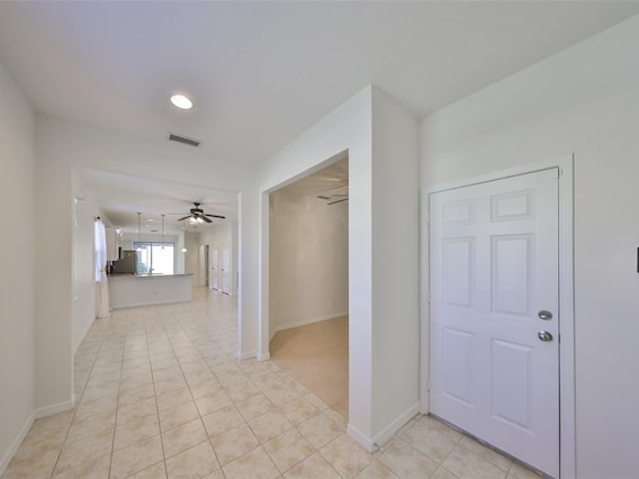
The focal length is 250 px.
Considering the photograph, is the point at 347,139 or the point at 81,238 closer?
the point at 347,139

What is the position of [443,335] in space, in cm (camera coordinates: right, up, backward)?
(107, -83, -215)

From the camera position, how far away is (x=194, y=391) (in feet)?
8.47

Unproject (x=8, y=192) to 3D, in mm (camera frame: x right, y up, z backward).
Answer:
(-2194, 330, -1712)

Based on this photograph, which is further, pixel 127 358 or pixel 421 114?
pixel 127 358

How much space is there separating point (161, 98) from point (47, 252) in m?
1.73

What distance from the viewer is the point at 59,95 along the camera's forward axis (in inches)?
76.7

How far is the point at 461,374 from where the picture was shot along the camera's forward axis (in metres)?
2.03

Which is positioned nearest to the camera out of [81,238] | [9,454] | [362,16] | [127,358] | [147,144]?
[362,16]

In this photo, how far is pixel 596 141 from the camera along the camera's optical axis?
58.1 inches

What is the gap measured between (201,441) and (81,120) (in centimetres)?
302

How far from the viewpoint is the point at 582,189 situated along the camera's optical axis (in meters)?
1.52

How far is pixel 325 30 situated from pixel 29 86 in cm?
227

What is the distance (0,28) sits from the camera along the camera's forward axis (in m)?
1.37

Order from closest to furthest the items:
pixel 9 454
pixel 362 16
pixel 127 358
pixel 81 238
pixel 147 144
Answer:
pixel 362 16 < pixel 9 454 < pixel 147 144 < pixel 127 358 < pixel 81 238

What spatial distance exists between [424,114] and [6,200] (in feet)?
10.8

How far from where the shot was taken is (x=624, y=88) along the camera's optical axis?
140 centimetres

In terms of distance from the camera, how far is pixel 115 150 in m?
2.55

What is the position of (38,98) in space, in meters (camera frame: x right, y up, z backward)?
(-2.29, 1.15, -1.99)

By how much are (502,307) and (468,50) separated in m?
1.76

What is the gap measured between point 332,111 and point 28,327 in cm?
316

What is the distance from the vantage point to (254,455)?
1770mm

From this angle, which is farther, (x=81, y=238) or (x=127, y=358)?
(x=81, y=238)
